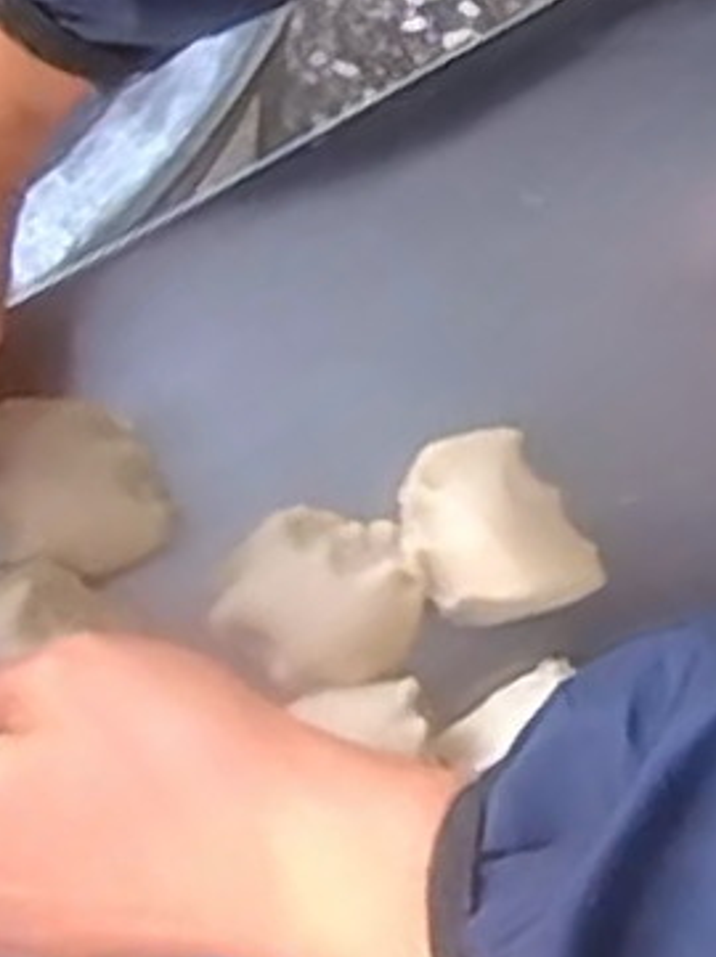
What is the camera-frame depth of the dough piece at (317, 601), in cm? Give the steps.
Edge pixels: (213, 602), (426, 601)
True size across the view ≈ 5.0 cm
Size in the image = √((426 − 213)² + (602 − 601)²) = 213 px
Focal length ≈ 1730 px
Distance = focal length × true size / size in the image = 1730 × 5.0 / 213 = 40.6 cm
